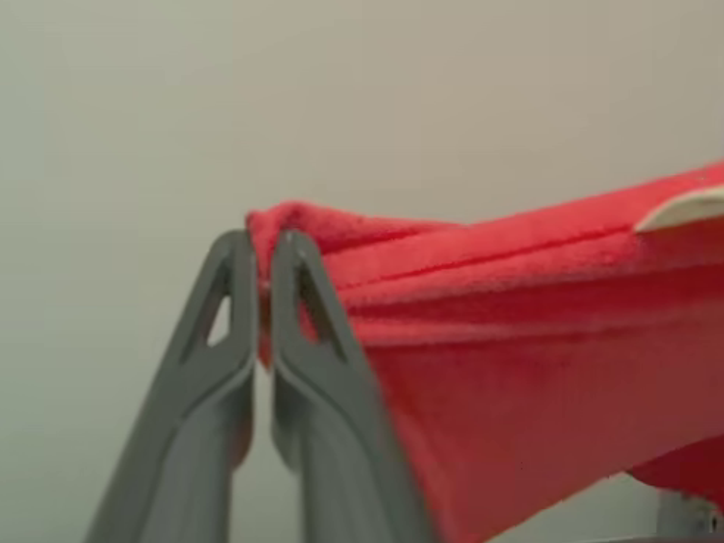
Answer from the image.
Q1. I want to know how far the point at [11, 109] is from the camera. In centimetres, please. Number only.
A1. 41.2

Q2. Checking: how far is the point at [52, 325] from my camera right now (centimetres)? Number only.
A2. 48.3

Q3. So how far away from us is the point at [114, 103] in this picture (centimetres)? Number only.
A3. 42.0

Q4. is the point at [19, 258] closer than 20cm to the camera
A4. no

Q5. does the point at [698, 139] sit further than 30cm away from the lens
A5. yes

